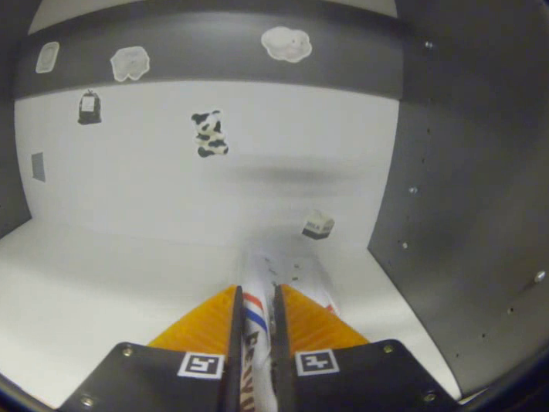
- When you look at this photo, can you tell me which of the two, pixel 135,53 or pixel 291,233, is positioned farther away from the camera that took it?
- Pixel 291,233.
